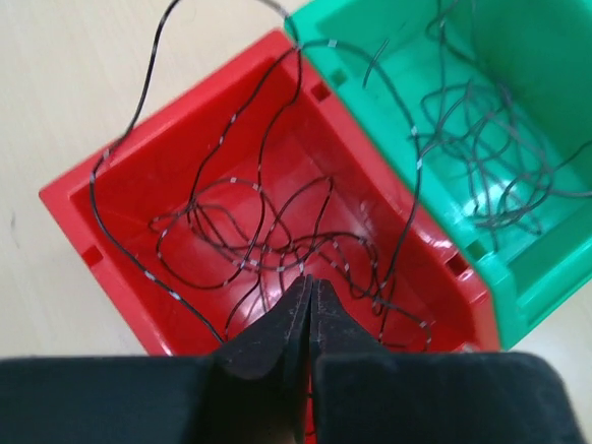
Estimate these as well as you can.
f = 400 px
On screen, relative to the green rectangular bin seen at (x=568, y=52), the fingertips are lower.
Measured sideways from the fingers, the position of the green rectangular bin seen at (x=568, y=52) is 12 cm to the right.
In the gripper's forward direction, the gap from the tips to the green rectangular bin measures 11 cm.
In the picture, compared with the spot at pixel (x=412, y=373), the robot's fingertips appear higher.
